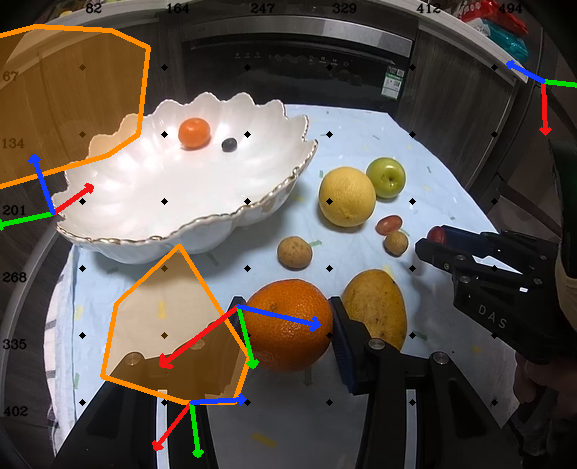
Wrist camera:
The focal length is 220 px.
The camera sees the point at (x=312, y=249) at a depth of 19.4 centimetres.
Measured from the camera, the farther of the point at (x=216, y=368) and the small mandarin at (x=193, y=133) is the small mandarin at (x=193, y=133).
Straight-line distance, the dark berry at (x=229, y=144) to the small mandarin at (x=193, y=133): 5.2 centimetres.
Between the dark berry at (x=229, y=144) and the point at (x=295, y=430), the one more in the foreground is the point at (x=295, y=430).
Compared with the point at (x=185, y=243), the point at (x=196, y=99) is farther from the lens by 15.0 centimetres.
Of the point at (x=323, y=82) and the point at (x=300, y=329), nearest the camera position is the point at (x=300, y=329).
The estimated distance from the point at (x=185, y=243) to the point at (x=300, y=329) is 8.2 centimetres.
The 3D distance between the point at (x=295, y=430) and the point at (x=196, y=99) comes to 39.4 centimetres.
